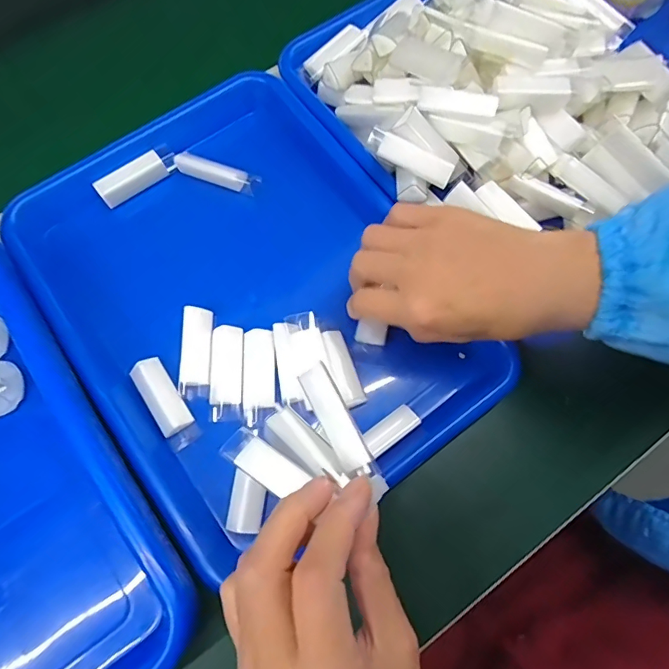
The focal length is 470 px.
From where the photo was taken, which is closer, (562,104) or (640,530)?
(640,530)

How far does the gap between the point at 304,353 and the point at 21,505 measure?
0.199 meters

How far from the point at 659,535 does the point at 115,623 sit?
1.055 ft

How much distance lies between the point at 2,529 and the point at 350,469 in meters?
0.228

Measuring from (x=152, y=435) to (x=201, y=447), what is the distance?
0.033m

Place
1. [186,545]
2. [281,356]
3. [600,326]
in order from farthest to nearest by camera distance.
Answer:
[281,356], [186,545], [600,326]

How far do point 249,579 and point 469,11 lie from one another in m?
0.425

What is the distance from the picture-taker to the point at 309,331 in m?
0.329

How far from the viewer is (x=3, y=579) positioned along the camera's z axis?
285 mm

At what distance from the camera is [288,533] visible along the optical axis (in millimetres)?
198

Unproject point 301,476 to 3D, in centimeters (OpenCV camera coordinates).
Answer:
(-1.6, 7.1, 23.6)

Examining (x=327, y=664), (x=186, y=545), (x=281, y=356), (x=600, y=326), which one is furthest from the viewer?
(x=281, y=356)

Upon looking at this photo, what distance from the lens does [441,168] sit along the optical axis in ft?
1.085

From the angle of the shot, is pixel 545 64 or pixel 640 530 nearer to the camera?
pixel 640 530

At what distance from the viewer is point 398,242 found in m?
0.287

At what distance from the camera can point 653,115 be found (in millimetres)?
346

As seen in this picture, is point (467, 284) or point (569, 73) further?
point (569, 73)

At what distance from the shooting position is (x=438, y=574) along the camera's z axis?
0.314 m

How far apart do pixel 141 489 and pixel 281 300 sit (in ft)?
0.554

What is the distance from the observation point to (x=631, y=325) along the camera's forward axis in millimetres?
246

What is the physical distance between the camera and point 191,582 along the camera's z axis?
0.913 ft

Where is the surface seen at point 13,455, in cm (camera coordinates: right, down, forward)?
(-20.4, 7.7, 30.5)

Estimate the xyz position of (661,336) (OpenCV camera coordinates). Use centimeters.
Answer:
(16.9, 0.1, 24.0)
